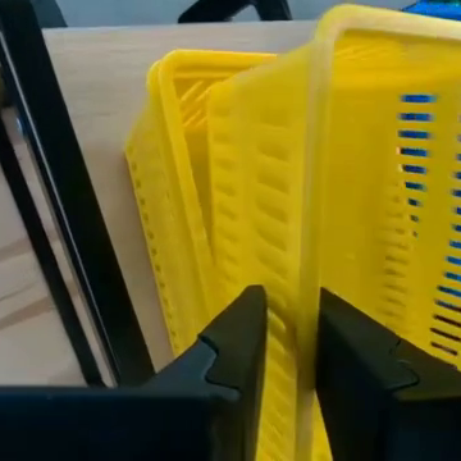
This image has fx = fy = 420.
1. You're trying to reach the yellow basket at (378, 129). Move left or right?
right
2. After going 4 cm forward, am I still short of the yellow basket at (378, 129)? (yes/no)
yes
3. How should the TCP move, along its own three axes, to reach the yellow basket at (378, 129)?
3.9 cm right, then 3.8 cm up, then 7.6 cm forward
